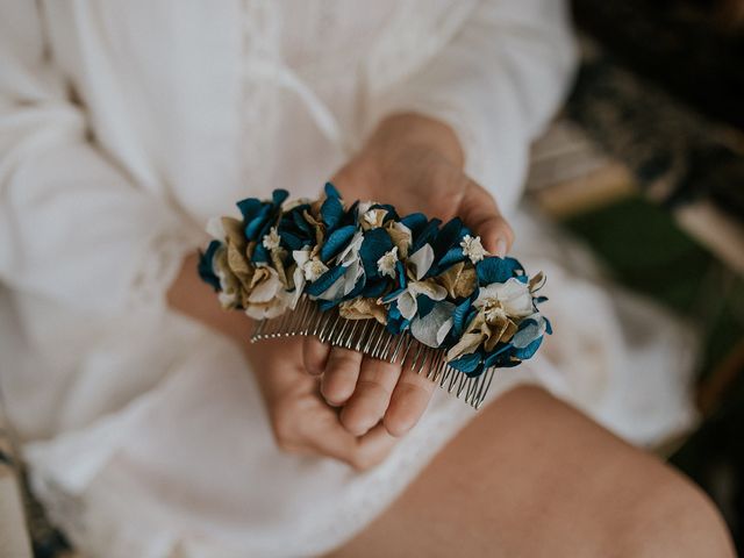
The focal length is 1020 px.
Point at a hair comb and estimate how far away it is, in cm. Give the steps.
Pixel: (377, 287)
Edge pixels: (209, 231), (551, 333)
Size in pixels = sqrt((551 - 209)^2 + (333 - 231)^2) = 357 px
Real size: about 13.5 cm
Distance from the camera = focal length * real size / size in pixels = 1020 * 13.5 / 357 = 38.6 cm
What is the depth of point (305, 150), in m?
0.550
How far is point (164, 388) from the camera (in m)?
0.506
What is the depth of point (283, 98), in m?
0.524
